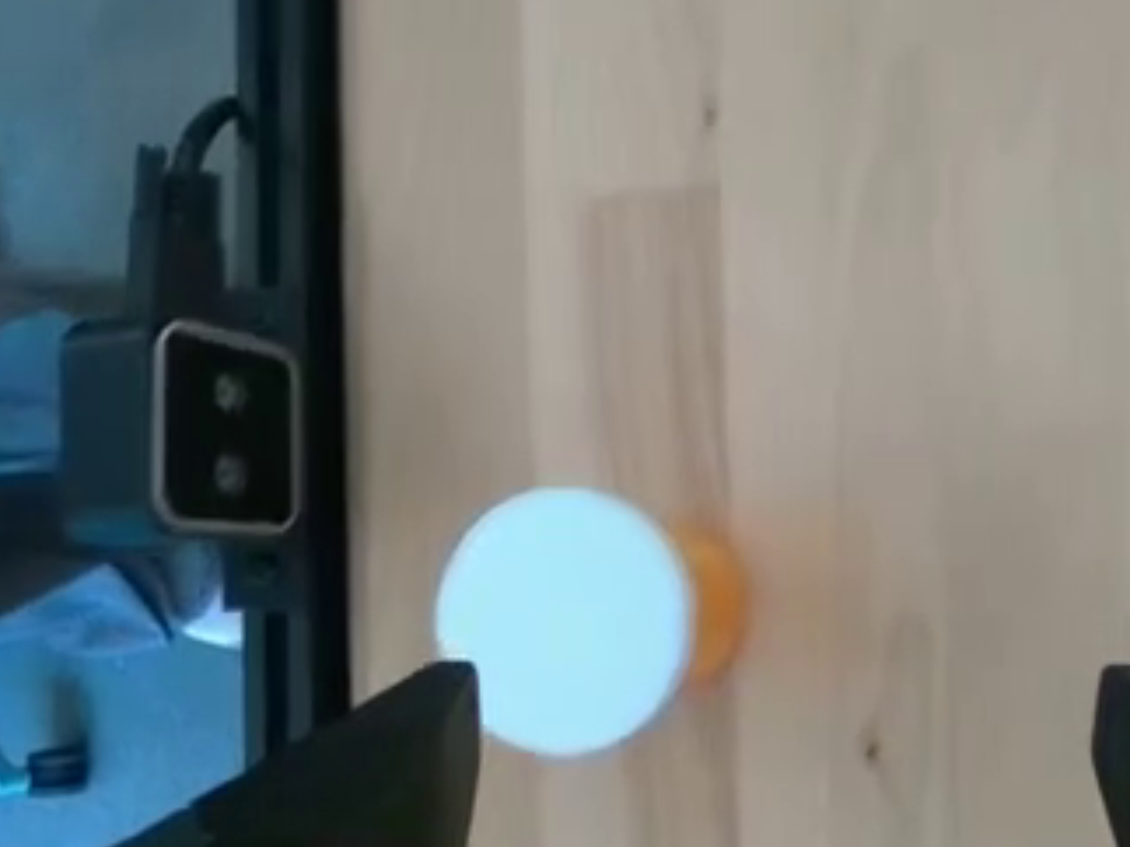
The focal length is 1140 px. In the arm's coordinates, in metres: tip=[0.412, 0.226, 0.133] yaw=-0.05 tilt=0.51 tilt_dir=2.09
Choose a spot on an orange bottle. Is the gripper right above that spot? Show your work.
Orange bottle: at (575, 617)
Going straight down, the gripper lands at: (947, 638)
Error right in the picture: about -0.056 m
Error up in the picture: about 0.006 m
Picture right, in the arm's axes = (cos(yaw), sin(yaw)) = (cos(-0.05), sin(-0.05)) = (0.999, -0.050)
Picture up, in the arm's axes = (-sin(yaw), cos(yaw)) = (0.050, 0.999)
Move = error right * picture right + error up * picture up = -0.056 * (0.999, -0.050) + 0.006 * (0.050, 0.999) = (-0.056, 0.009) m
New position = tip + move = (0.412, 0.226) + (-0.056, 0.009) = (0.356, 0.235) m
Length of the move = sqrt((-0.056)^2 + 0.009^2) = 0.057 m
Lined up (within 0.02 m)? 0.057 >= 0.02, so no
